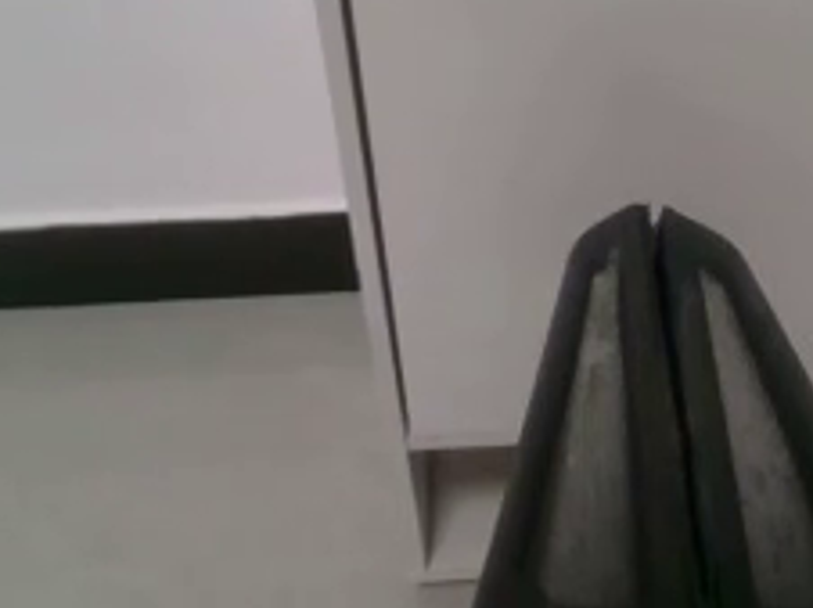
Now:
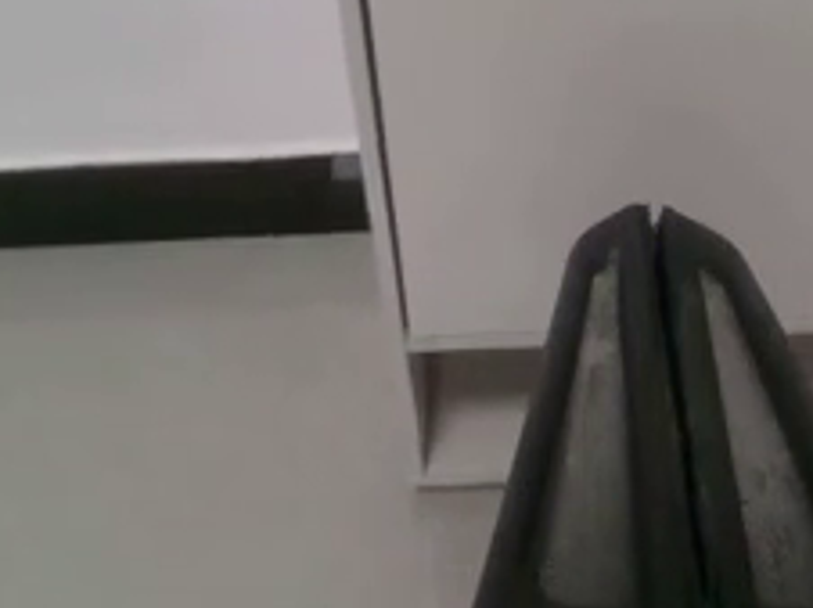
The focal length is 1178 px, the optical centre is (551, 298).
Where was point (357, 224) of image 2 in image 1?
[348, 283]
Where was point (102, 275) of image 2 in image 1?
[81, 341]
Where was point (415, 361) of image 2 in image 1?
[415, 458]
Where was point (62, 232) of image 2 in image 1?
[39, 294]
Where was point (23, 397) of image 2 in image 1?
out of view
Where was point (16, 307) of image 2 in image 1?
out of view
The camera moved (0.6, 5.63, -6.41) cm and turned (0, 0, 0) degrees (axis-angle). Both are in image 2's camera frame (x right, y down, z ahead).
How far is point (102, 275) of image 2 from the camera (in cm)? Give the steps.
In image 1: (81, 341)
Lens distortion: small
Without the rotation = (81, 341) rotated by (0, 0, 0) degrees = (81, 341)
Disparity in y = 341 - 275 = 66 px
Pixels from centre = 341 - 298 = 43 px
Depth = (focal length · move down - pixels from centre · move ahead) / disparity = (1178 · 5.63 - 43 · (-6.41)) / 66 = (6632.14 - (-275.63)) / 66 = 6907.77 / 66 = 104.7 cm
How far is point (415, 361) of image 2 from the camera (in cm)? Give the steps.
In image 1: (415, 458)
Lens distortion: small
Without the rotation = (415, 458) rotated by (0, 0, 0) degrees = (415, 458)
Disparity in y = 458 - 361 = 97 px
Pixels from centre = 458 - 298 = 160 px
Depth = (focal length · move down - pixels from centre · move ahead) / disparity = (1178 · 5.63 - 160 · (-6.41)) / 97 = (6632.14 - (-1025.6)) / 97 = 7657.74 / 97 = 78.9 cm
